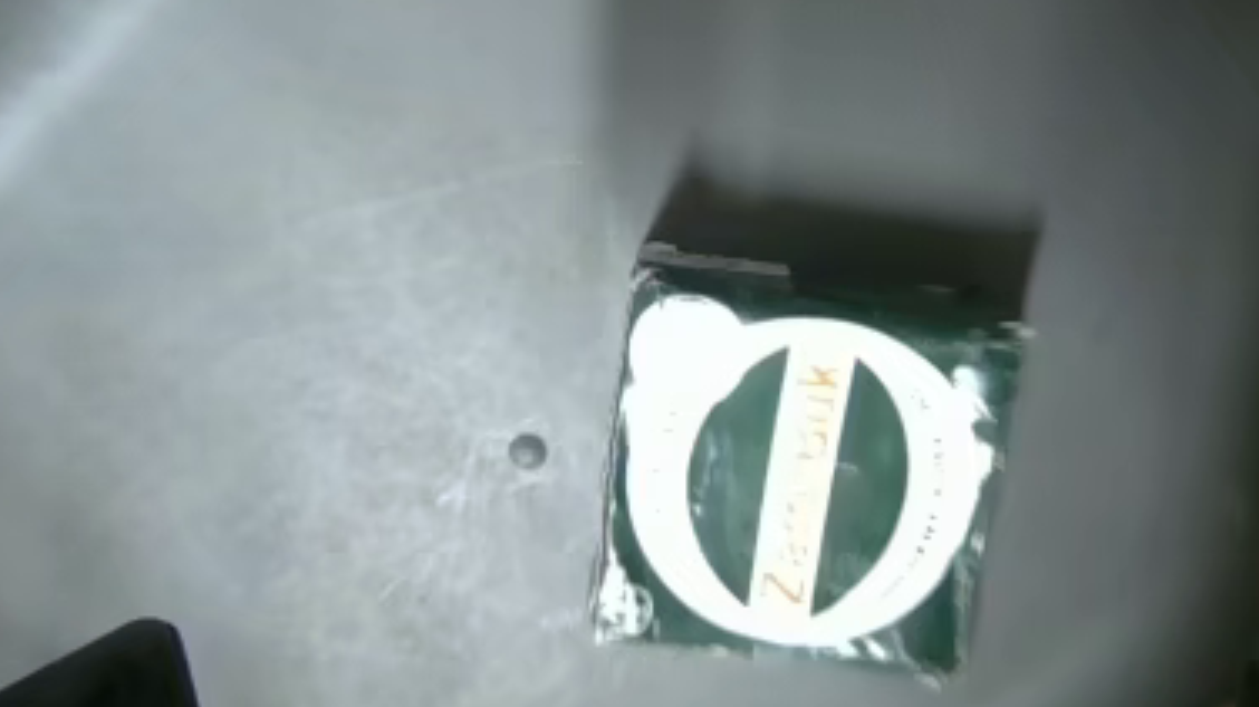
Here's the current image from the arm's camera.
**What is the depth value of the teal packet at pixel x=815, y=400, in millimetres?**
I'd say 169 mm.

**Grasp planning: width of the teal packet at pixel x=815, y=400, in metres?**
That'd be about 0.060 m.

